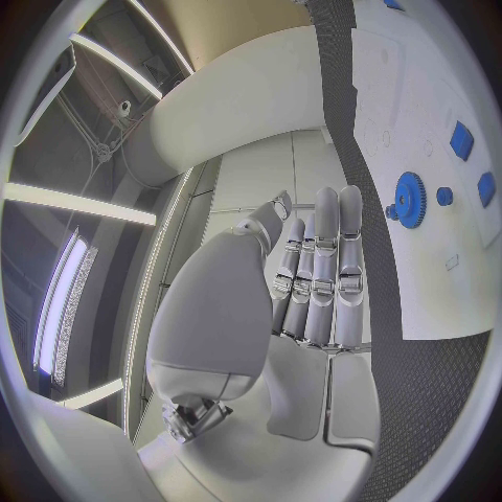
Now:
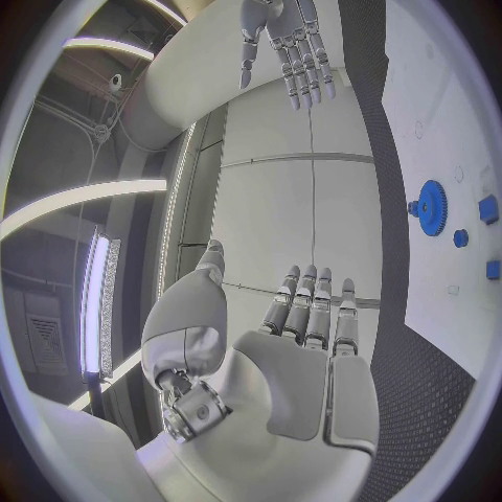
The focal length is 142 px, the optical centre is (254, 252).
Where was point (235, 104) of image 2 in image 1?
[229, 158]
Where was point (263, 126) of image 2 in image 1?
[252, 179]
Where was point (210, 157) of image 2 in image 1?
[201, 204]
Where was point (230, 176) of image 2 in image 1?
[218, 221]
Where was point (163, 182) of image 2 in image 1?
[153, 217]
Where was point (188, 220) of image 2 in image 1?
[173, 261]
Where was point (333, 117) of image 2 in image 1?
[316, 172]
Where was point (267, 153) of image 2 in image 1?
[254, 204]
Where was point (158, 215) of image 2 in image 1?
[143, 249]
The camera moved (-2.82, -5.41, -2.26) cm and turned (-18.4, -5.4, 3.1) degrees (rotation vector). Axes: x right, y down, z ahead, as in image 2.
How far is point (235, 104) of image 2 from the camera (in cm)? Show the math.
In image 1: (229, 158)
Lens distortion: too large to triangulate
Estimated depth ~ 142.4 cm
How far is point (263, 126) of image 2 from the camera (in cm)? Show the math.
In image 1: (252, 179)
Lens distortion: too large to triangulate
Estimated depth ~ 118.7 cm
